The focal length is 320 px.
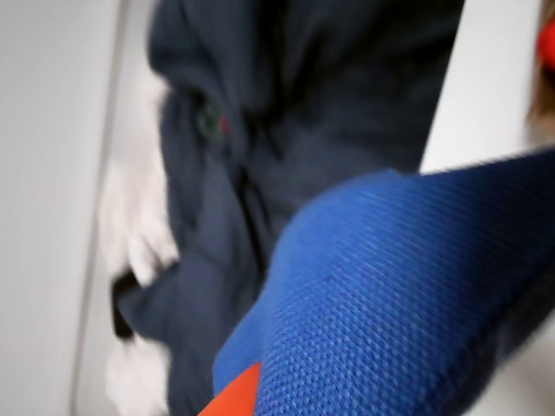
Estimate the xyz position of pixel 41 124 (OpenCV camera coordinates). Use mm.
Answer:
(-730, -259, 968)

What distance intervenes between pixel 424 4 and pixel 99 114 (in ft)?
3.275

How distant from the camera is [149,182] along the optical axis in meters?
1.083

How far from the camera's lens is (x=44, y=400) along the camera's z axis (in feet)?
3.574

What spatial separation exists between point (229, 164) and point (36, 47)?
0.770m

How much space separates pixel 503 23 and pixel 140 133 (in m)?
1.053

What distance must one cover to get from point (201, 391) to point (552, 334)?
25.75 inches

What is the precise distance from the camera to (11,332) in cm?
100.1

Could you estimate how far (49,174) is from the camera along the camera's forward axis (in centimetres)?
100.8

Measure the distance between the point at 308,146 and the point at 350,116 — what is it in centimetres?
8.1

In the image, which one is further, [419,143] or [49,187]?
[49,187]

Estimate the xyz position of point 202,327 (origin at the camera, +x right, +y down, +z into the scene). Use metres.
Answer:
(-0.162, 0.258, 0.680)

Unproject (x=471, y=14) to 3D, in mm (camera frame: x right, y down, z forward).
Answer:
(213, -214, 350)

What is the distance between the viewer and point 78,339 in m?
1.145

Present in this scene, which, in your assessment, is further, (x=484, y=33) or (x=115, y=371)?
(x=115, y=371)

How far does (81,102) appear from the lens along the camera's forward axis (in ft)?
3.320

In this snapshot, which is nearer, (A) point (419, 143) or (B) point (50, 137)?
(A) point (419, 143)

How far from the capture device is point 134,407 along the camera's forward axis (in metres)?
1.023

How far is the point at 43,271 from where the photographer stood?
3.421 feet

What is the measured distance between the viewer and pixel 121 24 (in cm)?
99.3

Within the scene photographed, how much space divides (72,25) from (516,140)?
1170mm
